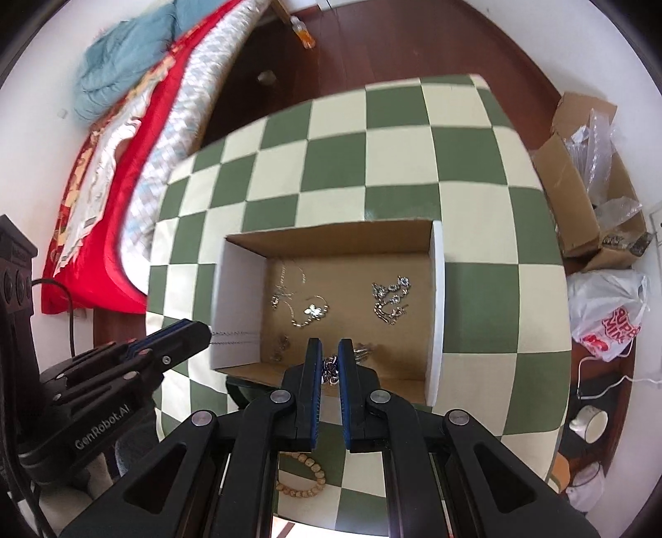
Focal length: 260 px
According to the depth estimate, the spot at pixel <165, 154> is forty-four centimetres from the camera.
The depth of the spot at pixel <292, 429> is six centimetres.
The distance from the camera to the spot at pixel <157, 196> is forty-three centimetres.
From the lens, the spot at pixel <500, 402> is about seventeen centimetres away.
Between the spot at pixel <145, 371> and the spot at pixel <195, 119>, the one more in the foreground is the spot at pixel <145, 371>.
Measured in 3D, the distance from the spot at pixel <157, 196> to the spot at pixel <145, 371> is forty-eight centimetres.
